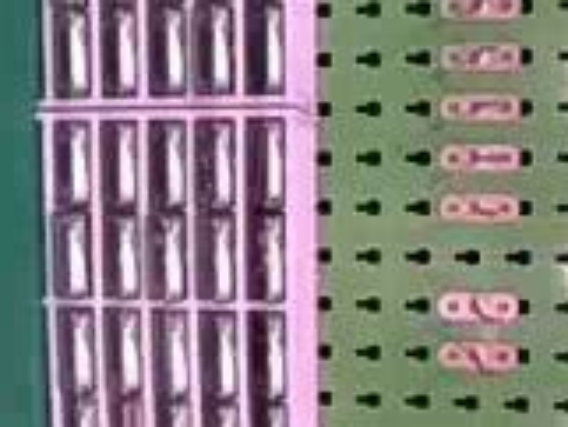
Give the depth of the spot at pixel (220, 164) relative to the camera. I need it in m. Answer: Roughly 0.631 m
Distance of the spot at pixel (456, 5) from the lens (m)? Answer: Roughly 0.743 m
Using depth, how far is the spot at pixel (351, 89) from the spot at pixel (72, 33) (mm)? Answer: Roughly 275 mm
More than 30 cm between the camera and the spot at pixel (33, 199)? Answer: Yes
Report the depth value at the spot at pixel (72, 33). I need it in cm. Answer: Roughly 64.9 cm
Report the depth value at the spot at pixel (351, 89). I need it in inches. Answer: Roughly 30.2 in
